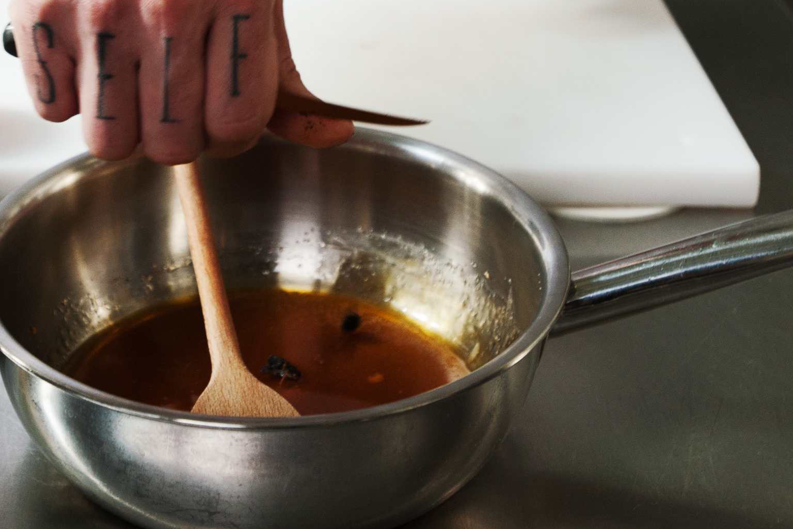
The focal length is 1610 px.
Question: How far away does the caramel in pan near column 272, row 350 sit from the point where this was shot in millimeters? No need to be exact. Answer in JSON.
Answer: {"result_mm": 664}

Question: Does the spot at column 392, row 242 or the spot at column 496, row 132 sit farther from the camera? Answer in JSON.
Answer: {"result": "spot at column 496, row 132"}

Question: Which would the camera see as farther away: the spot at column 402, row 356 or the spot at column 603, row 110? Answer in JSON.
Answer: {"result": "spot at column 603, row 110"}

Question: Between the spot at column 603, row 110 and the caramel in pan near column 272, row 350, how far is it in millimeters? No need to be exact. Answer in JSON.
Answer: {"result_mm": 282}

